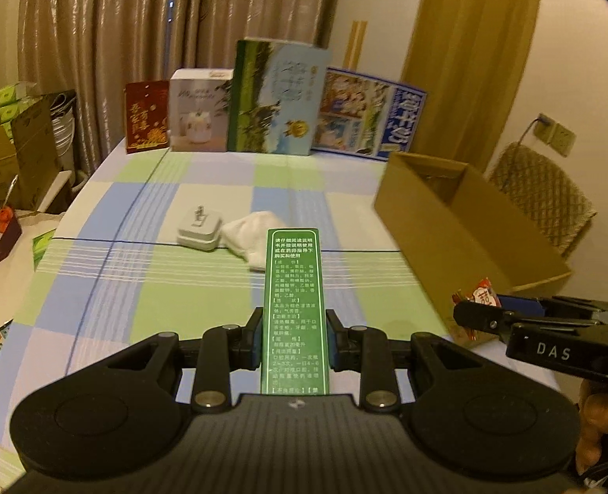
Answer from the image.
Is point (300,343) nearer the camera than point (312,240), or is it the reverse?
Point (300,343).
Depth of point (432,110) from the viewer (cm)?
77.5 cm.
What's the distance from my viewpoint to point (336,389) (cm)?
28.8 cm.
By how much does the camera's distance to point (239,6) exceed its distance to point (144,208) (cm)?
58.7 cm.
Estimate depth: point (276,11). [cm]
110.6 cm.
